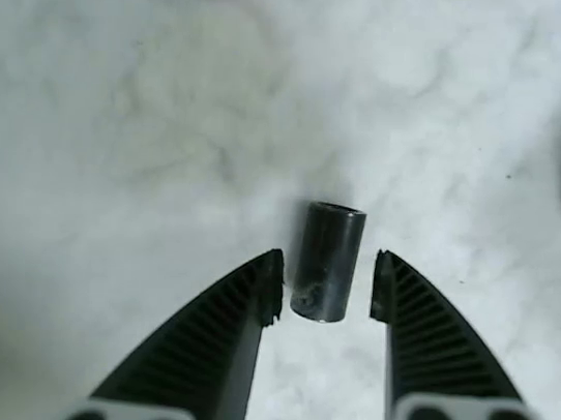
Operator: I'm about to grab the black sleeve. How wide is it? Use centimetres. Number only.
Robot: 1.7
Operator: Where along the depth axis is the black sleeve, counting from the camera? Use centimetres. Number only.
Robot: 13.6
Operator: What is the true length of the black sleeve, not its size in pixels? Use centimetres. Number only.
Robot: 3.5
